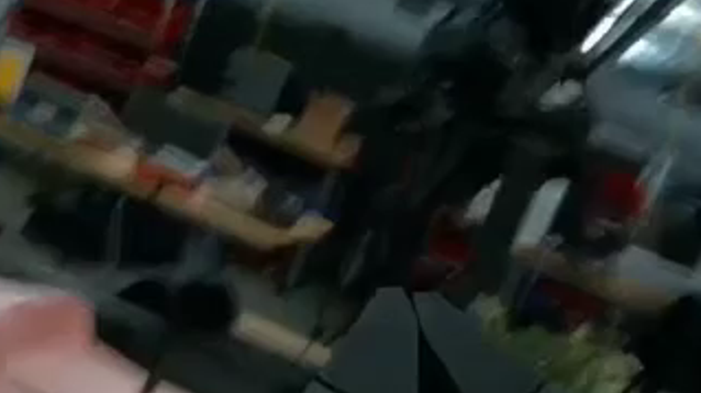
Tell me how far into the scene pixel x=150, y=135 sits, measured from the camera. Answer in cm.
About 280 centimeters.
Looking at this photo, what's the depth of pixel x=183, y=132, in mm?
About 2792 millimeters.
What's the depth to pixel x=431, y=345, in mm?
About 85 millimeters.
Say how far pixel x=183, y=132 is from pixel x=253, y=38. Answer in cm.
About 189 centimeters.
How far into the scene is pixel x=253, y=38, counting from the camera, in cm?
About 453 centimeters.
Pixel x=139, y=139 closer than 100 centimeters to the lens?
Nope.
